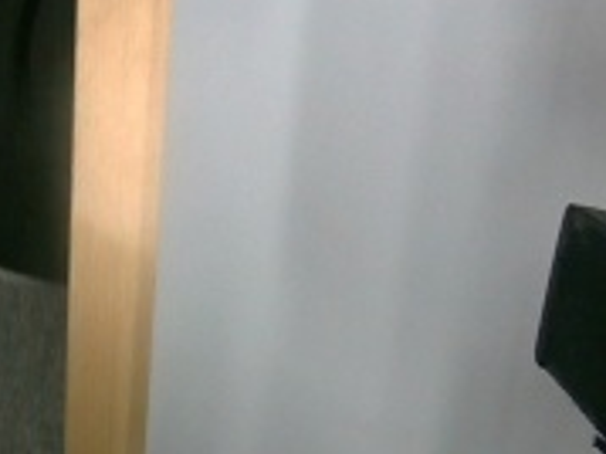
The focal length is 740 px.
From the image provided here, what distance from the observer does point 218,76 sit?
219 millimetres

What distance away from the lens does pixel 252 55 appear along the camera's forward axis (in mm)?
218

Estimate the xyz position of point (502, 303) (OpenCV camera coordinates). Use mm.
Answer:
(58, 23, 233)

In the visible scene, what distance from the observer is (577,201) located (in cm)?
22.6

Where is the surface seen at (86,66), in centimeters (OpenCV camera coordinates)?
(-7.2, -5.3, 23.4)

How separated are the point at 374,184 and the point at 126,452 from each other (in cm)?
13.2

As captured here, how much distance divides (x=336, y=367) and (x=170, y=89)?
0.101m

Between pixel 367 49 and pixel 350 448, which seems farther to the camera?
pixel 350 448

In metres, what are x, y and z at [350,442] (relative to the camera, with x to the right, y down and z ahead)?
(0.014, 0.069, 0.243)

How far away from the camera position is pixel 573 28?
0.217 meters

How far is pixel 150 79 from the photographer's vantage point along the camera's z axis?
23.2 centimetres

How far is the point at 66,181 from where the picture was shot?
280mm

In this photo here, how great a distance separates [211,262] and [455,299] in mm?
75

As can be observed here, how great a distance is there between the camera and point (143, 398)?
255 mm

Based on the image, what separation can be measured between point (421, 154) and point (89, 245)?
0.113 metres

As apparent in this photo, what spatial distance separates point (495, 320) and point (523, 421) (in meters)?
0.034

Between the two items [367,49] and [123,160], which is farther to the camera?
[123,160]

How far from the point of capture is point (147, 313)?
242mm

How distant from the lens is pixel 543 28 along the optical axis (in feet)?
0.711
